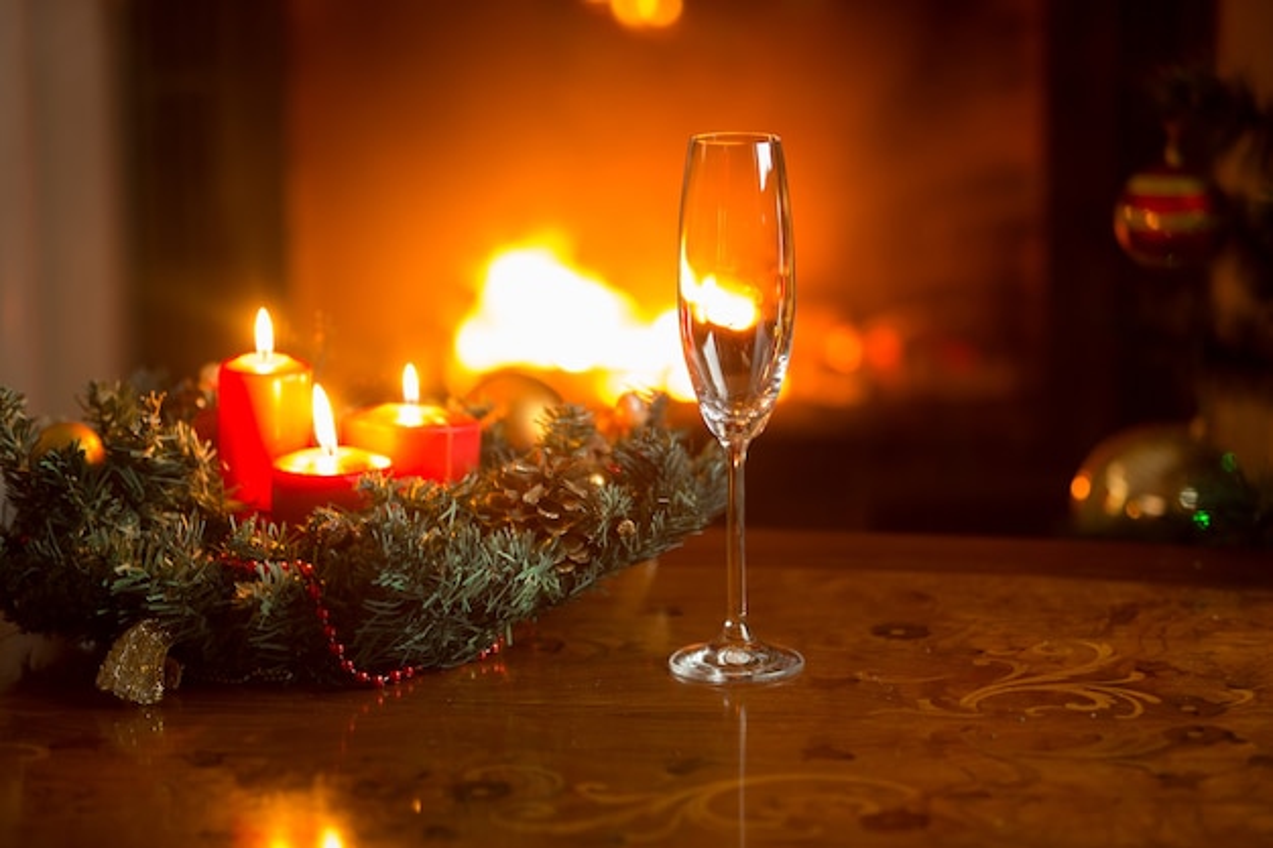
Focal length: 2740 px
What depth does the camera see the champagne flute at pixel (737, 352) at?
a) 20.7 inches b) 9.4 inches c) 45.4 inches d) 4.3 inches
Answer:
c
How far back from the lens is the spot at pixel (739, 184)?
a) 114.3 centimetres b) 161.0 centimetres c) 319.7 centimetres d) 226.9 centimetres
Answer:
a
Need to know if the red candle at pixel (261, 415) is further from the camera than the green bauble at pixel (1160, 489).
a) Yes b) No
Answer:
b
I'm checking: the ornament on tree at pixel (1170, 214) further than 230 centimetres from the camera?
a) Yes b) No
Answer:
b
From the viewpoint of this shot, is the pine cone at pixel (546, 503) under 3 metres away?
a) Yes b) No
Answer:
a
